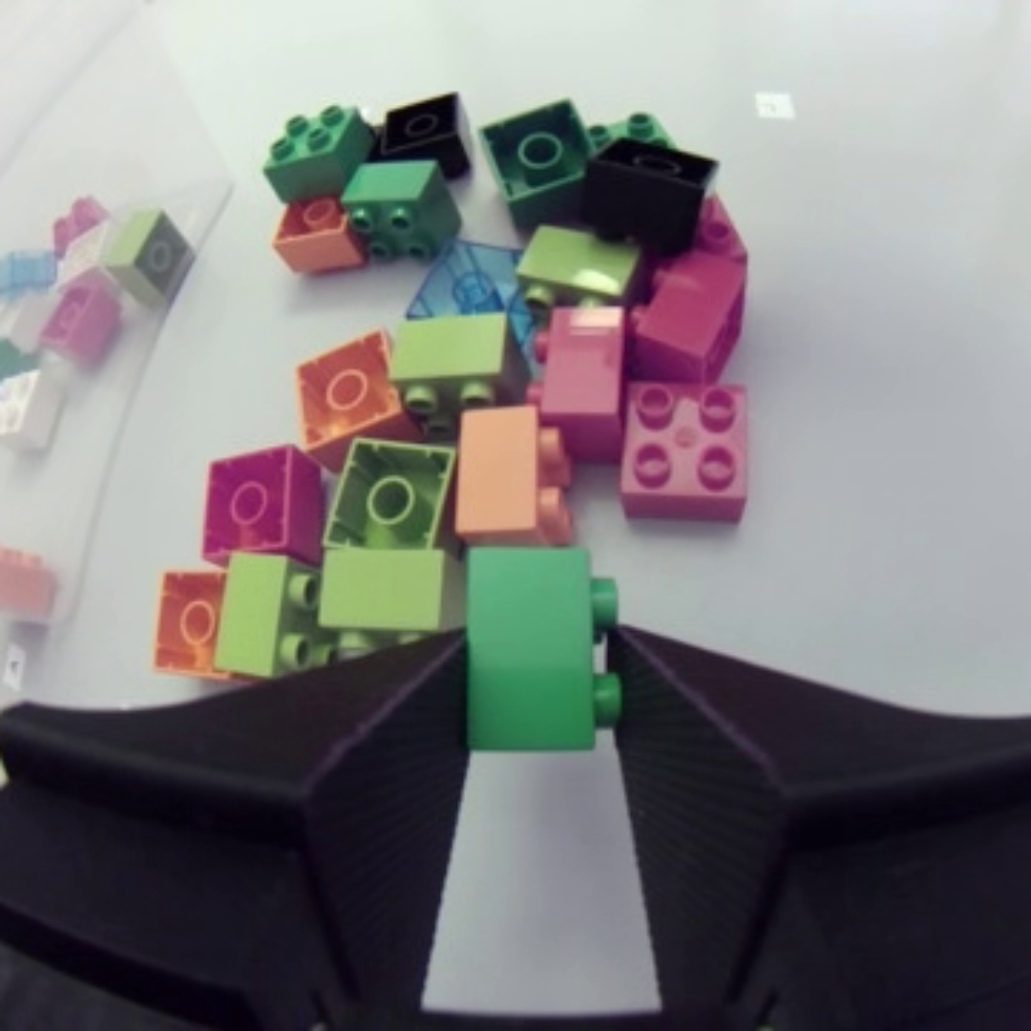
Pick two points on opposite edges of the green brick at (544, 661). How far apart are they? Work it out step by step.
Real span ≈ 3.2 cm
Edges: (544, 548), (544, 748)
Apparent span = 748 − 548 = 200 px
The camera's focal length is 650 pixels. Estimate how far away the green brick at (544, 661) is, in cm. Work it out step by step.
Depth = focal length × real span / apparent span = 650 × 3.2 / 200 = 10.4 cm
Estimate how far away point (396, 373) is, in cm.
16.9
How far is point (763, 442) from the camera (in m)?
0.175
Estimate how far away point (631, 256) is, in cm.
16.9
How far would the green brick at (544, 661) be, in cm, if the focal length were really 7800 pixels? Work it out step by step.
Depth = focal length × real span / apparent span = 7800 × 3.2 / 200 = 124.8 cm
